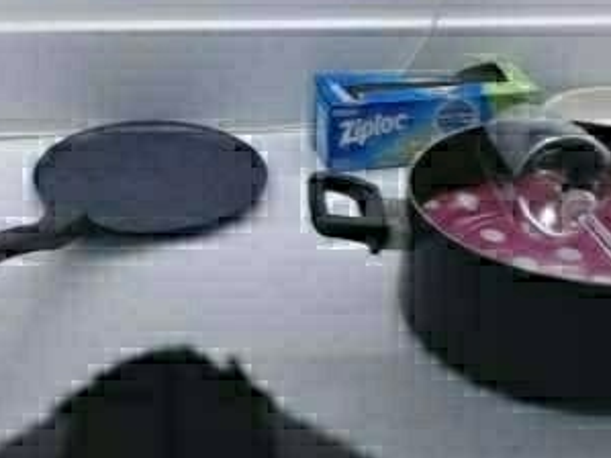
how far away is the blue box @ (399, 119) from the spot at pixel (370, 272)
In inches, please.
7.3
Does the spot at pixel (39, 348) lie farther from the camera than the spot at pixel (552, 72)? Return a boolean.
False
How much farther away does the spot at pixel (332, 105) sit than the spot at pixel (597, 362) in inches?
10.6
